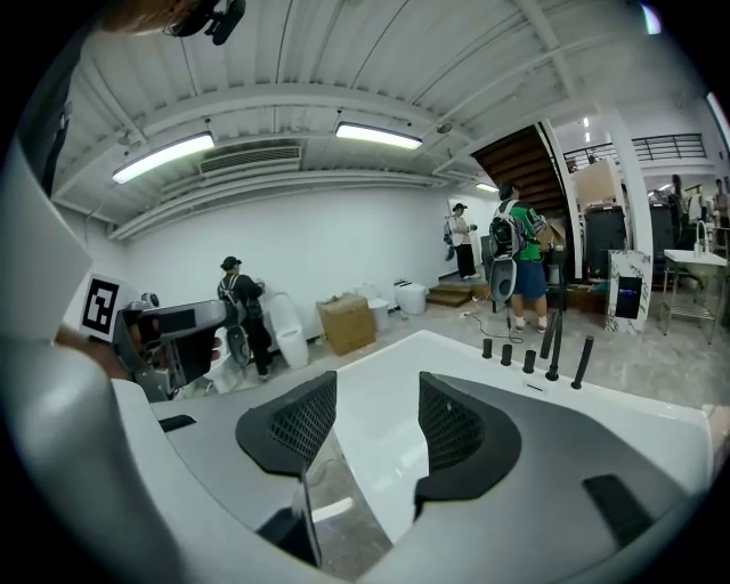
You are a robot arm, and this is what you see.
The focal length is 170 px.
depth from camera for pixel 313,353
7.8 feet
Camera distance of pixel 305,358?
6.8 feet
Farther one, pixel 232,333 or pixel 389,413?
Pixel 232,333
